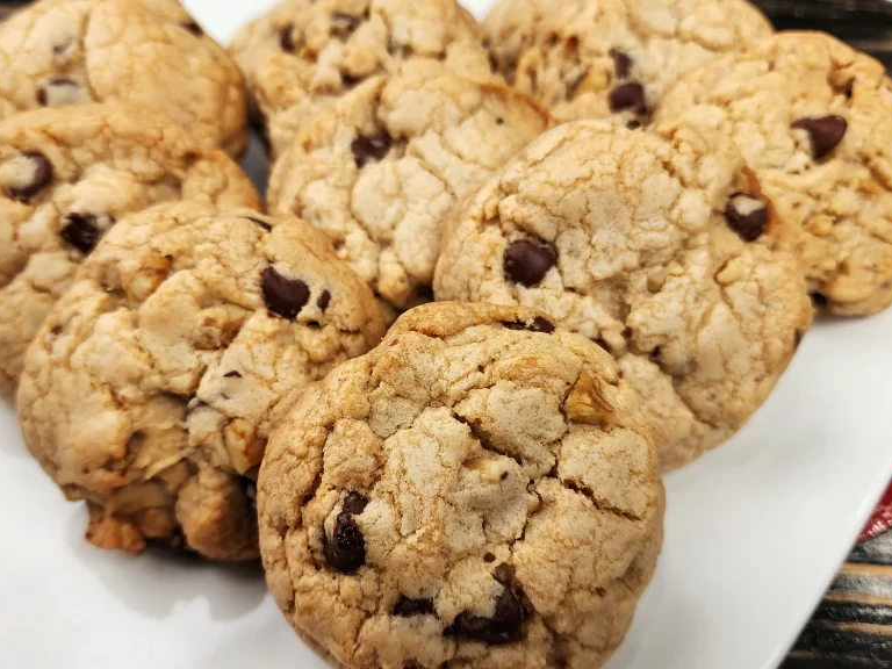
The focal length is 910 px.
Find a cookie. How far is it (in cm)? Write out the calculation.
Location: (642, 267)
Endpoints: (503, 171), (785, 367)
Span in pixels = √((785 − 503)² + (367 − 171)²) = 343 px
True span ≈ 7.3 cm
Distance from the camera = focal length × true span ÷ span in pixels = 910 × 7.3 ÷ 343 = 19.4 cm
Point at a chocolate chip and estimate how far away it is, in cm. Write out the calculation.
Location: (346, 537)
Endpoints: (342, 572), (354, 493)
Span in pixels = √((354 − 342)² + (572 − 493)²) = 80 px
True span ≈ 1.4 cm
Distance from the camera = focal length × true span ÷ span in pixels = 910 × 1.4 ÷ 80 = 15.9 cm
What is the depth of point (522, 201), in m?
0.192
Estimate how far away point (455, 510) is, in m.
0.159
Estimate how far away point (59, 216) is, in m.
0.207
